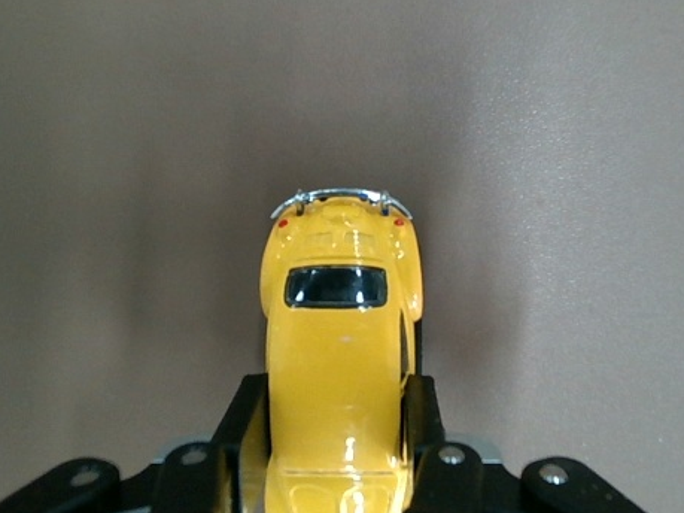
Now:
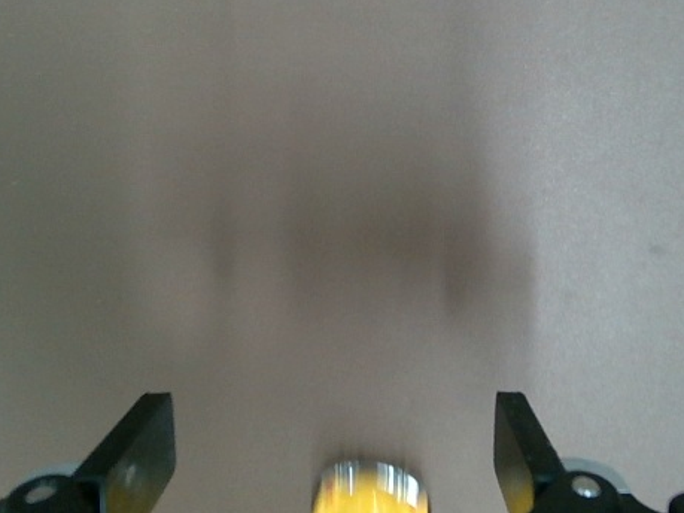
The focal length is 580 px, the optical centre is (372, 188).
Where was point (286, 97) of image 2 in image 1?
out of view
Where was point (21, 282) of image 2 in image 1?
out of view
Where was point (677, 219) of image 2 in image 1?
out of view
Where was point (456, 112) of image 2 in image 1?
out of view
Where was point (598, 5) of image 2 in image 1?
out of view
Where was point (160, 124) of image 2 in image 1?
out of view
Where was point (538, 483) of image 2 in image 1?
on the gripper
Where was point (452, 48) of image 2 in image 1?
out of view
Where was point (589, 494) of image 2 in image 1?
on the gripper
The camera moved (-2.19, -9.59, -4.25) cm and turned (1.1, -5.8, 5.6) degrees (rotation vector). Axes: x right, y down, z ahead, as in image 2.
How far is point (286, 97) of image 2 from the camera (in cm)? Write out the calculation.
Same point in image 1: out of view, so can't triangulate
Estimated depth ~ 21.9 cm
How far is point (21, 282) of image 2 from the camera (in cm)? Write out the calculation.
Same point in image 1: out of view, so can't triangulate
Estimated depth ~ 24.3 cm
